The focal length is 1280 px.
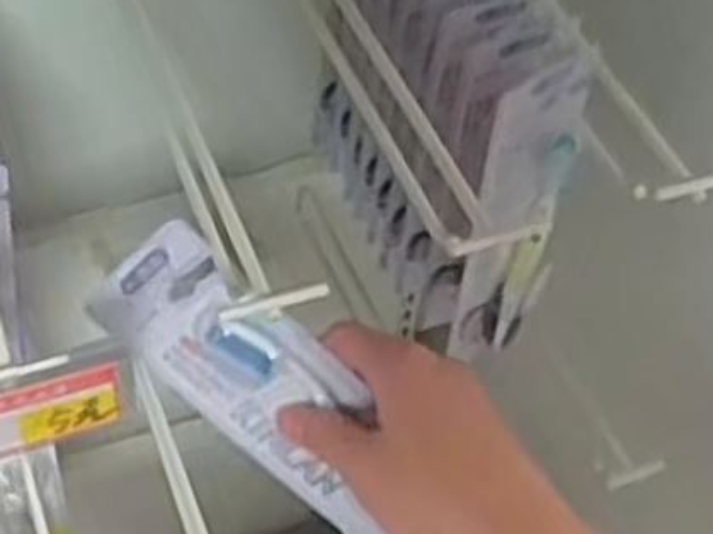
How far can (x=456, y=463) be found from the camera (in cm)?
46.5

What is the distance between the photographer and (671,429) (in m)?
0.84

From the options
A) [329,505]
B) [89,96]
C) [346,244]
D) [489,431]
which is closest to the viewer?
[489,431]

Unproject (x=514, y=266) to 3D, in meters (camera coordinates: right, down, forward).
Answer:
(0.082, -0.001, 0.679)

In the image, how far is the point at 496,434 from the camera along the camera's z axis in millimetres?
490

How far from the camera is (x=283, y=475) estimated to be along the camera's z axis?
1.823 ft

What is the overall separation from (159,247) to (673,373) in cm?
42.2

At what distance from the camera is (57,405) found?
17.34 inches

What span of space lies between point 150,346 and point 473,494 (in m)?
0.15

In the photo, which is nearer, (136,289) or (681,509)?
(136,289)

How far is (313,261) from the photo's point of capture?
0.88 meters

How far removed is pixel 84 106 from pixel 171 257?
0.29 meters

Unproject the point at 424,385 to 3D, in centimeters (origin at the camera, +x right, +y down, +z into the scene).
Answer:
(2.6, 4.5, 50.0)

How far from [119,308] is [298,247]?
1.220 feet

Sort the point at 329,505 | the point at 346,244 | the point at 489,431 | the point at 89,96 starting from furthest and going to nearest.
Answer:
the point at 346,244 → the point at 89,96 → the point at 329,505 → the point at 489,431

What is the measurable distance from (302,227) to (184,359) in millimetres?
356

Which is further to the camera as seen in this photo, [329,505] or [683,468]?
[683,468]

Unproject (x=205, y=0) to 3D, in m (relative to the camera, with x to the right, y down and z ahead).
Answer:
(-0.090, -0.158, 0.750)

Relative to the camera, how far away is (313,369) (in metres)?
0.53

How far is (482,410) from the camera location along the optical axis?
0.49 meters

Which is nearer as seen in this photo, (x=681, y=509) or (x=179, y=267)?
(x=179, y=267)

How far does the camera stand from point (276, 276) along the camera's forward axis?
35.53 inches

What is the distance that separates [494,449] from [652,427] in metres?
0.39
